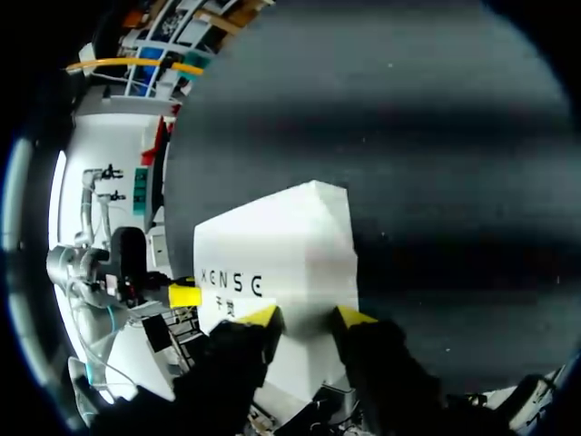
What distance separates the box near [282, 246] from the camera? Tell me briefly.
I'd say 107 mm.

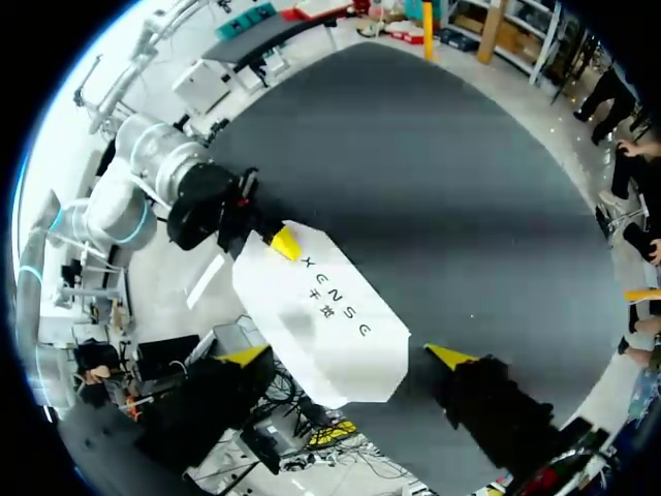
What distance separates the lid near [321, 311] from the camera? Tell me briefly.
I'd say 241 mm.

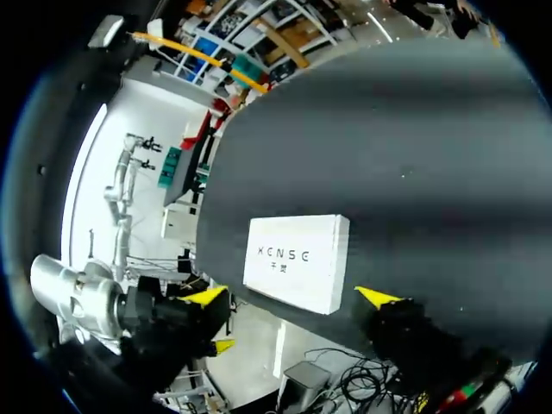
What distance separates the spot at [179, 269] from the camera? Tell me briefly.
I'd say 1698 mm.

